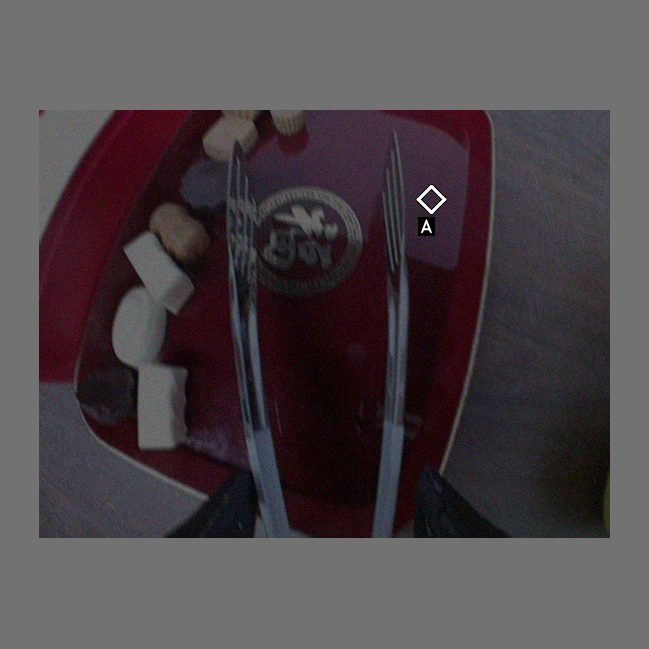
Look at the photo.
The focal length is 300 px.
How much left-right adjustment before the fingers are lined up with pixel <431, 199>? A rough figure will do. Right 0.05 m.
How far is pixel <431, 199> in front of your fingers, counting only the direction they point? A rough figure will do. Approx. 0.09 m.
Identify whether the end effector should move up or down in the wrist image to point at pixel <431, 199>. Up.
